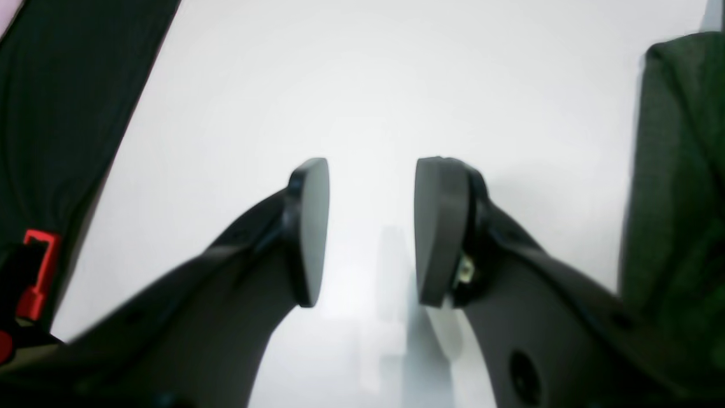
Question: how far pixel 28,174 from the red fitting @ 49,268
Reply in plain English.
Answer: They're about 3.4 inches apart.

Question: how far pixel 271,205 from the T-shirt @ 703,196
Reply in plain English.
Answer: They're about 7.2 inches apart.

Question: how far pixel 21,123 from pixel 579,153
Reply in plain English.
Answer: They're about 15.8 inches apart.

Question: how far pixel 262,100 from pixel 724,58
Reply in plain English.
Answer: They're about 9.8 inches apart.

